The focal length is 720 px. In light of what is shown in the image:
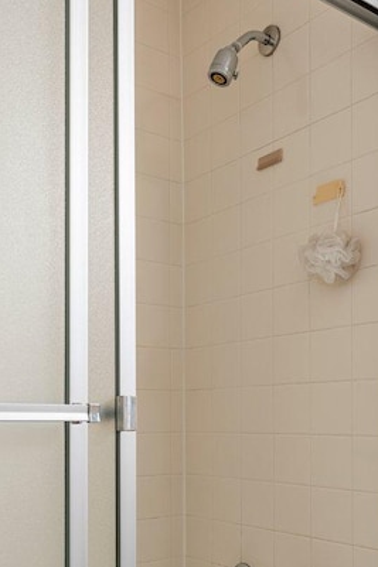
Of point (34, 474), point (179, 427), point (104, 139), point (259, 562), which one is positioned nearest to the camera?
point (34, 474)

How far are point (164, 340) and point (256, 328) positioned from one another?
1.12 ft

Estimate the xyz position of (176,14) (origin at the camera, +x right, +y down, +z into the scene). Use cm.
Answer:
(-4, -80, 239)

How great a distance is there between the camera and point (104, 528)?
3.11 ft

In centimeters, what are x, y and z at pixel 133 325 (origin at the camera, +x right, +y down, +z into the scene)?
(-8, 6, 102)

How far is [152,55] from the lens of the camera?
2297mm

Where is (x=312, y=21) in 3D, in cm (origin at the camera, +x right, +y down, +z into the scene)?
(29, -60, 186)

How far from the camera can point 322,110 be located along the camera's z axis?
180cm

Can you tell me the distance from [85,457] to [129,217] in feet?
1.15

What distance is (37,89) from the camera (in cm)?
99

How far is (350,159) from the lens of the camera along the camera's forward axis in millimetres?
1706

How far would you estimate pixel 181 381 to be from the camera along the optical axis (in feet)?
7.13

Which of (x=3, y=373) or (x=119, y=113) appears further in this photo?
(x=119, y=113)

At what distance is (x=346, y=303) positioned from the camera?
5.47ft

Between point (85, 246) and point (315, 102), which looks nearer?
point (85, 246)

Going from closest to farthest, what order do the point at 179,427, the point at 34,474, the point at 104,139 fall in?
the point at 34,474 → the point at 104,139 → the point at 179,427

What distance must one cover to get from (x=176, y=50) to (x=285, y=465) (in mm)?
1324

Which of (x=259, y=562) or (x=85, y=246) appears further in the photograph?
(x=259, y=562)

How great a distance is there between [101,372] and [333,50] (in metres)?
1.11

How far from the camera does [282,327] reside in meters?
1.85

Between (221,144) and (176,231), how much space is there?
28 centimetres

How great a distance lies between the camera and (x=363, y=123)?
1.69m

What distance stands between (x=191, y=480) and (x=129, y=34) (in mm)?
1363
